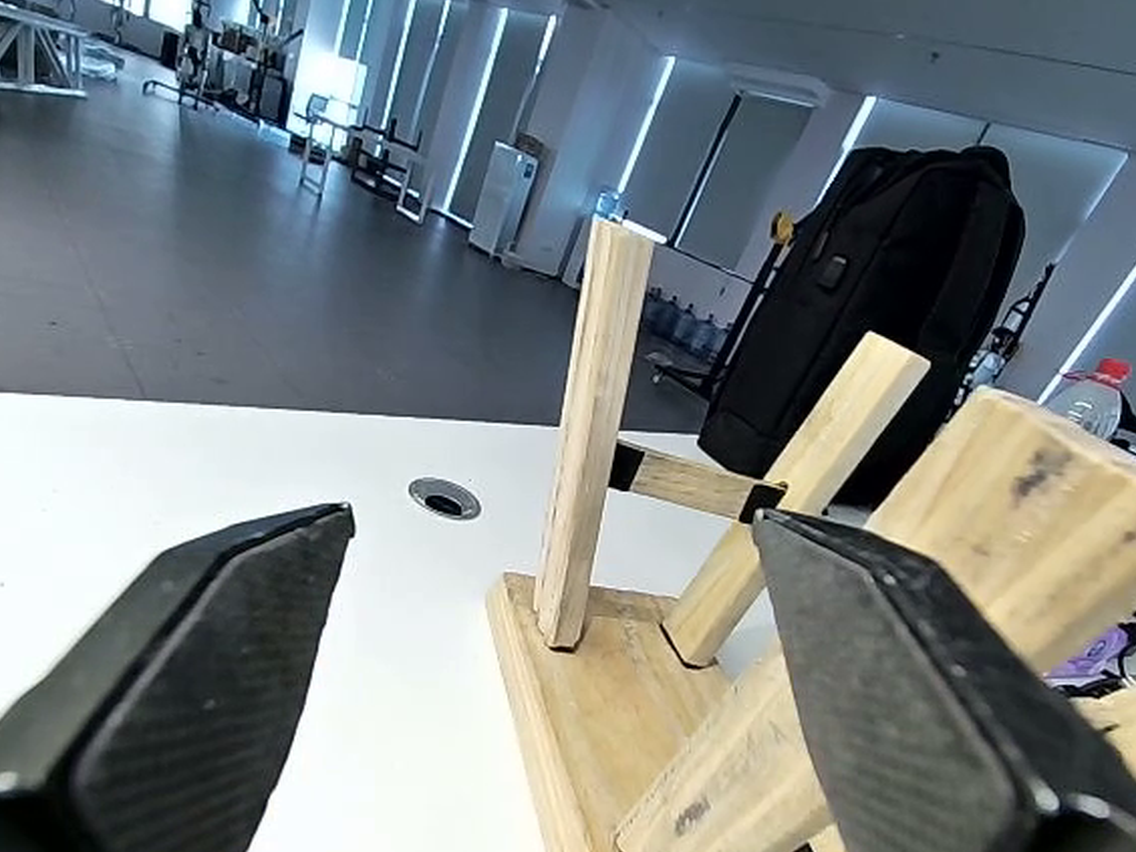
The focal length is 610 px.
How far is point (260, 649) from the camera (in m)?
0.073
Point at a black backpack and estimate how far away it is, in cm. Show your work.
Pixel: (893, 282)
Endpoints: (777, 267), (969, 362)
Size in the image = √((969 − 777)² + (362 − 267)²) = 214 px
Physical size ≈ 26.1 cm
Depth = focal length × physical size ÷ size in the image = 610 × 26.1 ÷ 214 = 74.4 cm
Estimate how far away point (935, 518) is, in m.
0.140
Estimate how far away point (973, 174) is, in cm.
66.8
